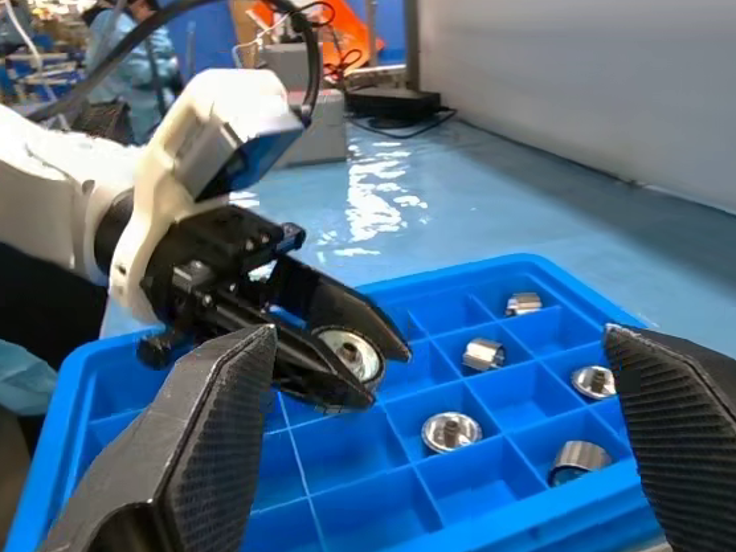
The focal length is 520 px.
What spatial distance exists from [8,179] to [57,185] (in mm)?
25

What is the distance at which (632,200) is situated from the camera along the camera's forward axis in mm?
695

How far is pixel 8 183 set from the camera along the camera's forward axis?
0.25 meters

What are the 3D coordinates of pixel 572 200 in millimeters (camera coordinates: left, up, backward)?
(-281, 104, -708)

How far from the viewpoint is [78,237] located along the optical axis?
0.25m

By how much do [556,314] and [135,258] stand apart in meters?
0.29

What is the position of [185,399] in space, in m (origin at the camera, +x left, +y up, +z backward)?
(0.025, -0.017, -0.071)

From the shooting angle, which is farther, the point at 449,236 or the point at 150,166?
the point at 449,236

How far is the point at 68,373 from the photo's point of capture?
0.32 m

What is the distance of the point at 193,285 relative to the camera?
0.696ft

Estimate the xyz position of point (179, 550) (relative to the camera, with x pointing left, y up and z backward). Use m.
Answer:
(0.022, -0.032, -0.060)

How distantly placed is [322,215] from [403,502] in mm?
489

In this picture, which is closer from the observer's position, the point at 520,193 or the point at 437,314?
the point at 437,314

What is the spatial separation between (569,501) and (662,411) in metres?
0.16

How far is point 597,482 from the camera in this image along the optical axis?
0.728 feet

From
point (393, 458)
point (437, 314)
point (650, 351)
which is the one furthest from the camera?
point (437, 314)

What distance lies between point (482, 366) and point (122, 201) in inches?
9.17

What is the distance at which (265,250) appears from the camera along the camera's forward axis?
0.793 ft

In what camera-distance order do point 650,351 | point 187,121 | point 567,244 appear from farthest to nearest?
1. point 567,244
2. point 187,121
3. point 650,351

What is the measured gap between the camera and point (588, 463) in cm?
25.8

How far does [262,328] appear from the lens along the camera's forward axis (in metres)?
0.10

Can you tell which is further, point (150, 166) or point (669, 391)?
point (150, 166)

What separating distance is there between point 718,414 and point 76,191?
26.2 centimetres
